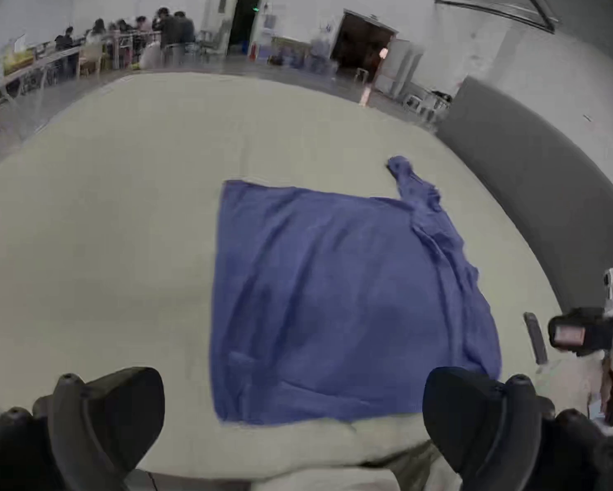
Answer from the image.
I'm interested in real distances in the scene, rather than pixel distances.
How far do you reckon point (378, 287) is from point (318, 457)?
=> About 24.6 centimetres.
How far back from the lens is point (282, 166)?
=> About 48.2 centimetres.
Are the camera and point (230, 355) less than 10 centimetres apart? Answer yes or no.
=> No.
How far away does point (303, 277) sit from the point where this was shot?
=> About 31.4 centimetres.
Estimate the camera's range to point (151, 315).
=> About 21.9 centimetres.
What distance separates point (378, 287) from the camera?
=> About 34.3 centimetres.
